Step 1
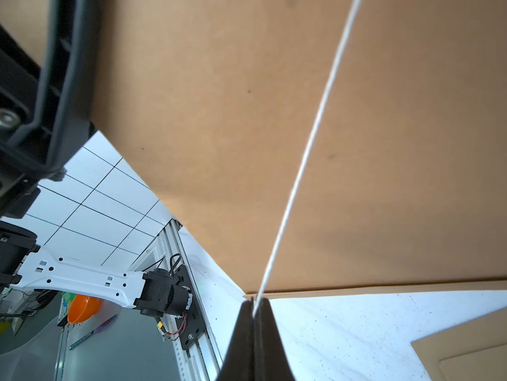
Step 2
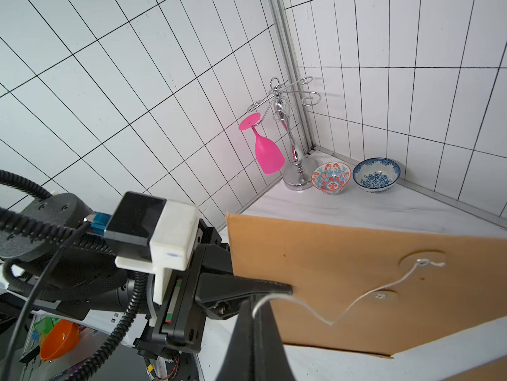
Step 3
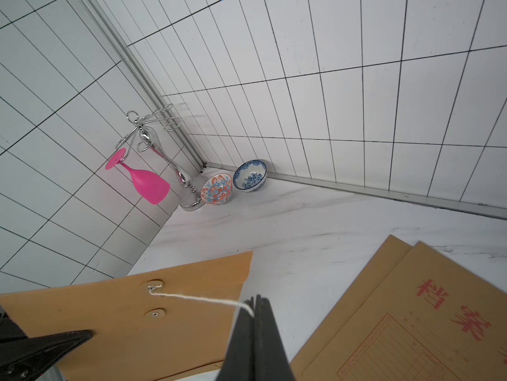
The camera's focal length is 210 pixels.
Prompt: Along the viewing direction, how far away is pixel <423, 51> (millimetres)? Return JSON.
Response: {"estimate_mm": 300}

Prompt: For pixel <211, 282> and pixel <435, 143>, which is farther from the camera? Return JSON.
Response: {"estimate": "pixel <435, 143>"}

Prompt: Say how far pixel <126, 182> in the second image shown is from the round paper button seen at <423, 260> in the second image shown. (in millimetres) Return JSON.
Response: {"estimate_mm": 696}

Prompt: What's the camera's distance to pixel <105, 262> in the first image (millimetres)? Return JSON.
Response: {"estimate_mm": 733}

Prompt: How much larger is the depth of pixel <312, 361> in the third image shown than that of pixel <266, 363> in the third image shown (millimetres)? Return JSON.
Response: {"estimate_mm": 336}

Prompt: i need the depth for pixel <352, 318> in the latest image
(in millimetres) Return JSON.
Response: {"estimate_mm": 409}

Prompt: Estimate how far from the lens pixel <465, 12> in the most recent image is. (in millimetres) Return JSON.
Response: {"estimate_mm": 254}

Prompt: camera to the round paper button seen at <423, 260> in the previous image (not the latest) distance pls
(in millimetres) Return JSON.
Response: {"estimate_mm": 123}

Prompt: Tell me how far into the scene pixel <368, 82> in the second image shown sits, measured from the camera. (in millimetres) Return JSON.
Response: {"estimate_mm": 552}

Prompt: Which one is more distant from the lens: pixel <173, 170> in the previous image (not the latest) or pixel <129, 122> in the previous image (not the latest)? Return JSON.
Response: {"estimate": "pixel <173, 170> in the previous image (not the latest)"}

